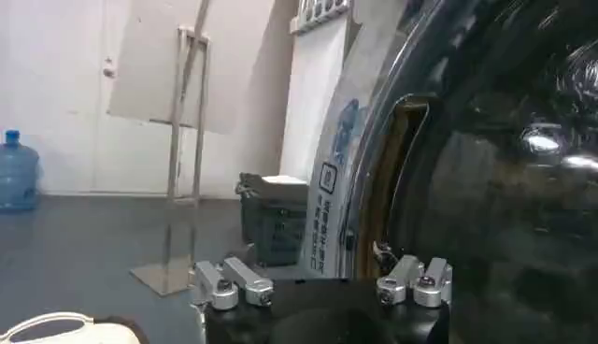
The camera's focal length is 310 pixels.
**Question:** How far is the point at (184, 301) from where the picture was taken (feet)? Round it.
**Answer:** Around 4ft

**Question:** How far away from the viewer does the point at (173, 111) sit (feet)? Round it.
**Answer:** Around 4ft

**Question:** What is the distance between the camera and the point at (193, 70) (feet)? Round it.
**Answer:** Around 4ft

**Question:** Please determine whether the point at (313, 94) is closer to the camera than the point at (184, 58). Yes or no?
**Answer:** No

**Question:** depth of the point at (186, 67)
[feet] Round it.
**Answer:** Around 4ft

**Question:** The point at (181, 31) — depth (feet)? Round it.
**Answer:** Around 4ft

